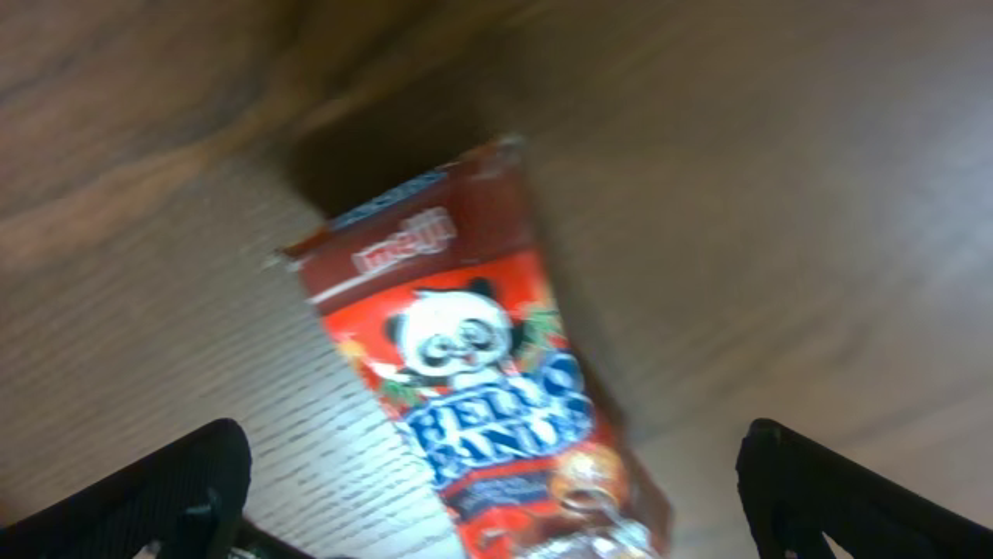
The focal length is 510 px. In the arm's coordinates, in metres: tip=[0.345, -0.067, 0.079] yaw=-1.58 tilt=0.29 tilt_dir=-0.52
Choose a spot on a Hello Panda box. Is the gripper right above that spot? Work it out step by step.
Hello Panda box: pixel (422, 270)
Where the gripper would land: (470, 380)
Gap right in the picture ~ -0.012 m
Gap up in the picture ~ 0.030 m
Picture right, in the arm's axes = (cos(yaw), sin(yaw)) = (cos(-1.58), sin(-1.58)) = (-0.009, -1.000)
Picture up, in the arm's axes = (-sin(yaw), cos(yaw)) = (1.000, -0.009)
Move = gap right * picture right + gap up * picture up = -0.012 * (-0.009, -1.000) + 0.030 * (1.000, -0.009) = (0.030, 0.012) m
Goal = tip + move = (0.345, -0.067) + (0.030, 0.012) = (0.375, -0.055) m
Distance to move = sqrt(0.030**2 + 0.012**2) = 0.032 m
Lined up (within 0.02 m)? 0.032 >= 0.02, so no
